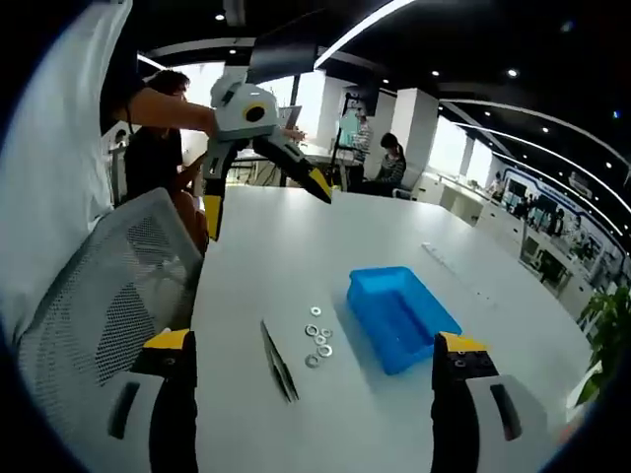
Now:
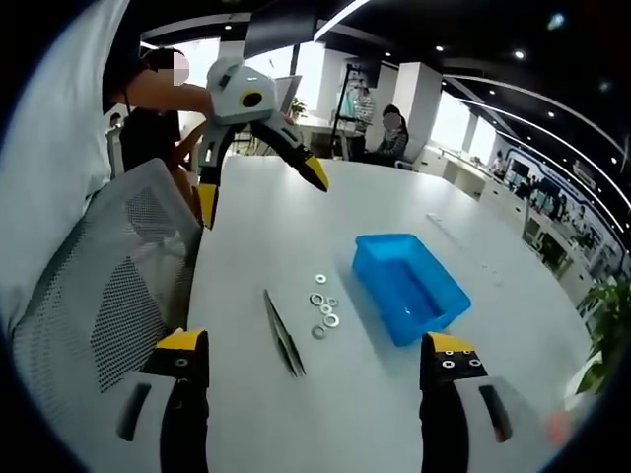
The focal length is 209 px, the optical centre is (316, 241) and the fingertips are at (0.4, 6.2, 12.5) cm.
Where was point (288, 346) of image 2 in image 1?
[283, 374]
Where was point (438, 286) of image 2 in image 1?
[430, 316]
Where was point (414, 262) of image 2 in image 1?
[407, 294]
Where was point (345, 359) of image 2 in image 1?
[337, 386]
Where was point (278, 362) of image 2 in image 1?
[273, 388]
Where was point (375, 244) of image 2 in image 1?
[369, 278]
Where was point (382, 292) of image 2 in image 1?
[374, 323]
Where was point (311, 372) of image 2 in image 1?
[304, 398]
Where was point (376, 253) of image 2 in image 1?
[370, 286]
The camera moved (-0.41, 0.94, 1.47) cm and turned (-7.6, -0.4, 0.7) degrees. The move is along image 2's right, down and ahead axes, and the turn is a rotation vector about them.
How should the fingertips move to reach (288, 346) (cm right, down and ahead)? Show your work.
Same point in image 1: (283, 374)
Lens distortion: too large to triangulate
Depth by eye ≈ 20.9 cm
Right of the camera ≈ -3.0 cm
Down from the camera ≈ 11.6 cm
From the fingertips = (right, down, depth) - fingertips = (-3.0, 11.6, 20.9) - (0.4, 6.2, 12.5) = (-3.4, 5.4, 8.4) cm
Would closing now pinch that exact spot? no
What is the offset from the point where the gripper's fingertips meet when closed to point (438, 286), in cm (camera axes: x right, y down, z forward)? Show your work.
Same point in image 1: (430, 316)
Lens distortion: too large to triangulate
Depth by eye ≈ 28.2 cm
Right of the camera ≈ 19.1 cm
Down from the camera ≈ 7.0 cm
From the fingertips = (right, down, depth) - fingertips = (19.1, 7.0, 28.2) - (0.4, 6.2, 12.5) = (18.7, 0.8, 15.7) cm
Would closing now pinch that exact spot? no
